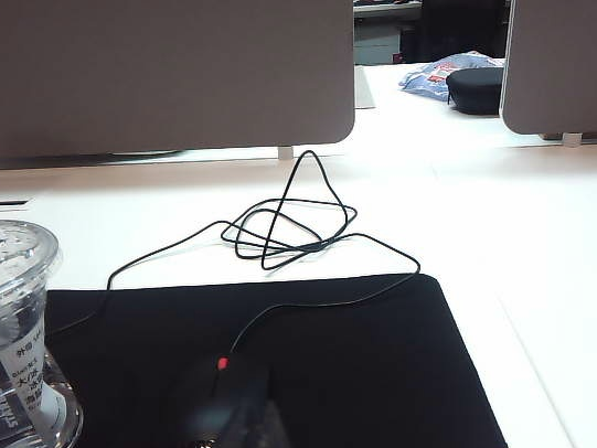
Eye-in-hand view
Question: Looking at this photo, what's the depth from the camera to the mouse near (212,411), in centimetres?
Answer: 27.0

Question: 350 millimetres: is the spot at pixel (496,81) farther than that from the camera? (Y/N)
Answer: Y.

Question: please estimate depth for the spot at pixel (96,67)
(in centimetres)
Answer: 67.9

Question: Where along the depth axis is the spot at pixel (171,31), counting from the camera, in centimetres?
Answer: 65.0

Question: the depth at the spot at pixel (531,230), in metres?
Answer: 0.494

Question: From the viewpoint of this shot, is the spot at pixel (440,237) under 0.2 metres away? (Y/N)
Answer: N.

